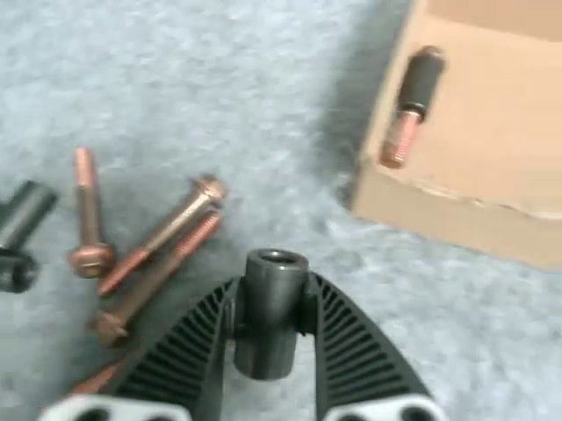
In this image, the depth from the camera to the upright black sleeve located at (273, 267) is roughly 4.1 in.
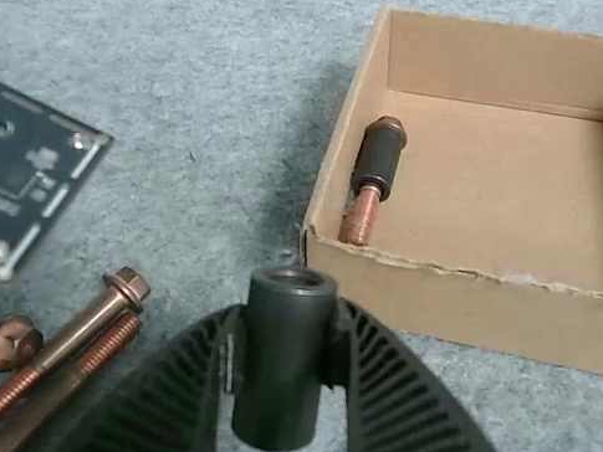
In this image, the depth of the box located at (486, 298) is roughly 7.2 in.
